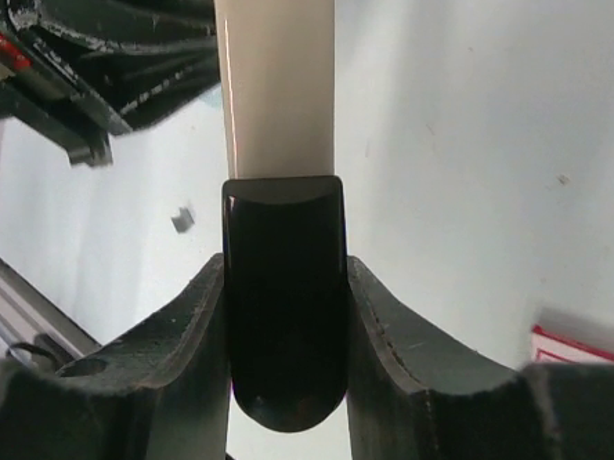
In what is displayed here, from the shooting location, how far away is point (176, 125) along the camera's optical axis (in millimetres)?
407

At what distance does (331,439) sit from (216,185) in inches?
7.23

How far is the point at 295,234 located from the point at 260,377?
3.4cm

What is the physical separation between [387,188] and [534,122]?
83mm

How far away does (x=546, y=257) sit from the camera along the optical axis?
0.249m

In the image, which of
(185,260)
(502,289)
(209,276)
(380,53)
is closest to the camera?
(209,276)

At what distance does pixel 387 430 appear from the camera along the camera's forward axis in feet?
0.264

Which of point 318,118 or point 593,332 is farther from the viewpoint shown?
point 593,332

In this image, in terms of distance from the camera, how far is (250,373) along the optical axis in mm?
123

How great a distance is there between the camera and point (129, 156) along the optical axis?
1.464 feet

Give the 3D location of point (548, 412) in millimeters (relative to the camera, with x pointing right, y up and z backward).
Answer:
(17, -12, -38)

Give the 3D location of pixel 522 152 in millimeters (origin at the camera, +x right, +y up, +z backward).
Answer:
(100, 36, -253)

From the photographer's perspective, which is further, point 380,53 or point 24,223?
point 24,223

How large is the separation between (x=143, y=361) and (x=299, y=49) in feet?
0.252

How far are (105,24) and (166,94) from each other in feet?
0.181

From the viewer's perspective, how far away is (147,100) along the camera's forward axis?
0.753 feet

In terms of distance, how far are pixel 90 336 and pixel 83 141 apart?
0.332m

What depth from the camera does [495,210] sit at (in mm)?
262

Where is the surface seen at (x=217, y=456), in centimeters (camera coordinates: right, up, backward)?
(-1.9, -4.7, -11.4)

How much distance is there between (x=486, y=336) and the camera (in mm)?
268

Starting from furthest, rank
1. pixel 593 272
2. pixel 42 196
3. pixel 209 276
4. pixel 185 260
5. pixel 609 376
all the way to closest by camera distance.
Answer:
1. pixel 42 196
2. pixel 185 260
3. pixel 593 272
4. pixel 209 276
5. pixel 609 376

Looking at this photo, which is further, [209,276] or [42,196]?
[42,196]

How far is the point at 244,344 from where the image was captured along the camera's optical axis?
122mm
